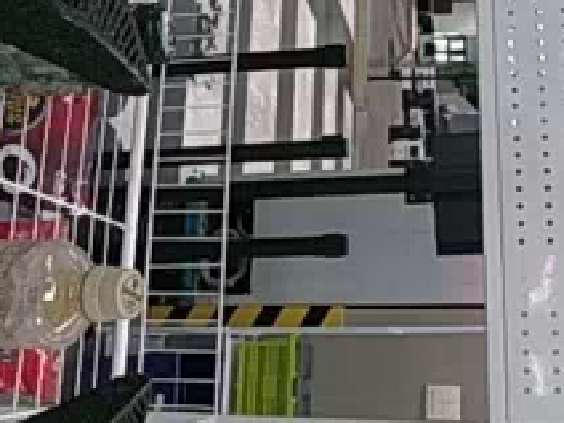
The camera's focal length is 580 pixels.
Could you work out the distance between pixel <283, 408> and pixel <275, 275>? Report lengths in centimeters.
Roughly 61.5 centimeters.

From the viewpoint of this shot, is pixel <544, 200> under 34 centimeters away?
No

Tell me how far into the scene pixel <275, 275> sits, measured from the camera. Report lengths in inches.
About 91.6 inches from the camera.

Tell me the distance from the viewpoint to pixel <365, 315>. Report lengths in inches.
I'd say 85.5 inches.

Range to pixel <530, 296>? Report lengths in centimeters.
It's about 47.2 centimeters away.

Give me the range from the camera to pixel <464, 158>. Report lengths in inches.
Somewhere near 58.8 inches.

